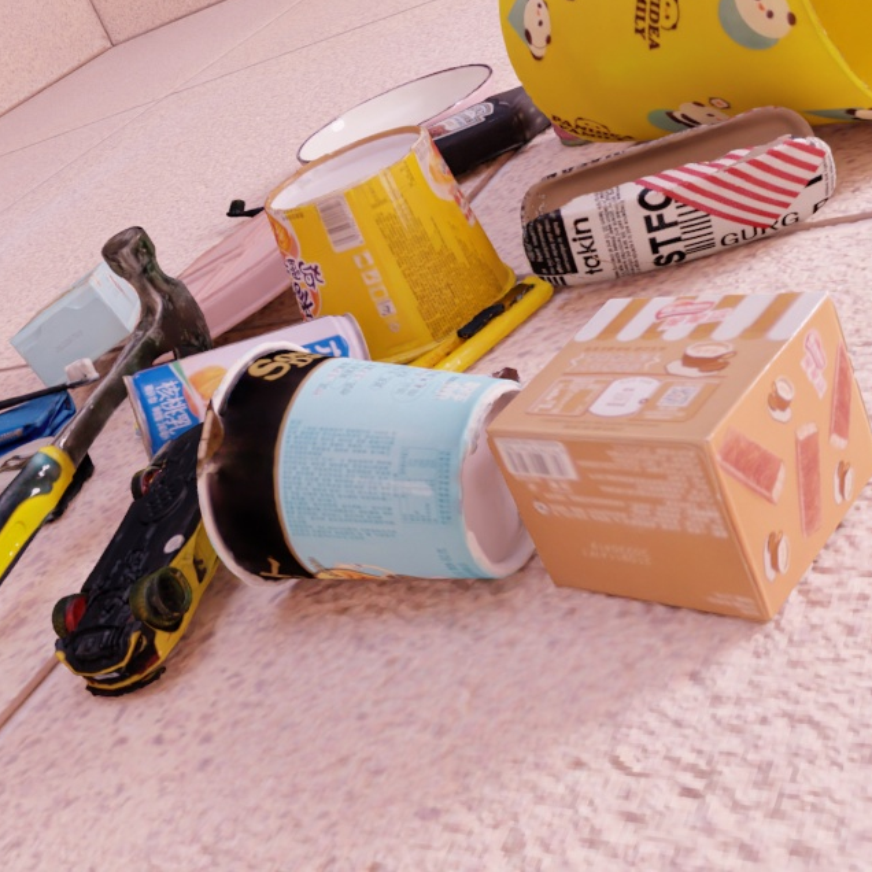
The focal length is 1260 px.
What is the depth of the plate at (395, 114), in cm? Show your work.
Endpoints: (300, 146), (490, 75)
Physical size ≈ 18.6 cm
Size in pixels = √((490 - 300)² + (146 - 75)²) = 203 px
Distance = focal length × physical size / size in pixels = 1260 × 18.6 / 203 = 115.4 cm
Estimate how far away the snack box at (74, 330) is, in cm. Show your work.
Endpoints: (30, 368), (130, 285)
Physical size ≈ 10.0 cm
Size in pixels = √((130 - 30)² + (368 - 285)²) = 130 px
Distance = focal length × physical size / size in pixels = 1260 × 10.0 / 130 = 96.9 cm
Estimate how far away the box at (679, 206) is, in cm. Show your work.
Endpoints: (523, 246), (830, 153)
Physical size ≈ 17.7 cm
Size in pixels = √((830 - 523)² + (246 - 153)²) = 321 px
Distance = focal length × physical size / size in pixels = 1260 × 17.7 / 321 = 69.5 cm
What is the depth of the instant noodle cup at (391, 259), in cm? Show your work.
Endpoints: (324, 156), (439, 343)
Physical size ≈ 13.6 cm
Size in pixels = √((439 - 324)² + (343 - 156)²) = 220 px
Distance = focal length × physical size / size in pixels = 1260 × 13.6 / 220 = 77.9 cm
